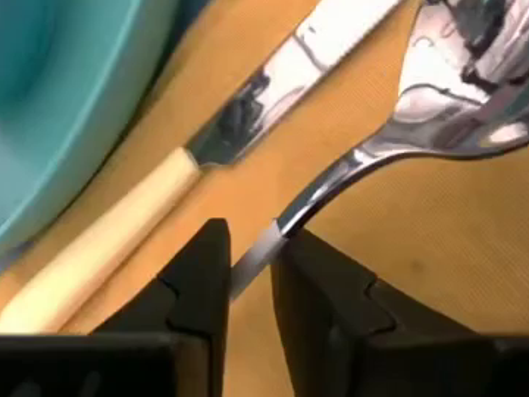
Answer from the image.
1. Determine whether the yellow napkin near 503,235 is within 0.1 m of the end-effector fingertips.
yes
